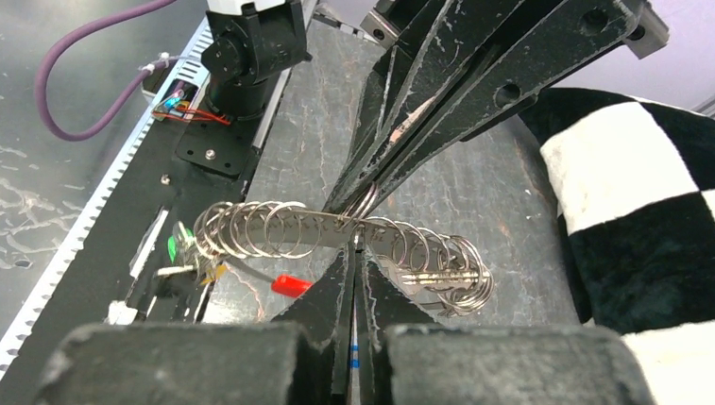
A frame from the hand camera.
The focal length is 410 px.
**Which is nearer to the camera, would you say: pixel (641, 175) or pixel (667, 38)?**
pixel (667, 38)

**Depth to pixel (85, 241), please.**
roughly 14.0 inches

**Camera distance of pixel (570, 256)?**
roughly 21.5 inches

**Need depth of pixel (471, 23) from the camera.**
roughly 5.2 inches

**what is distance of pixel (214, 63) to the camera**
roughly 15.6 inches

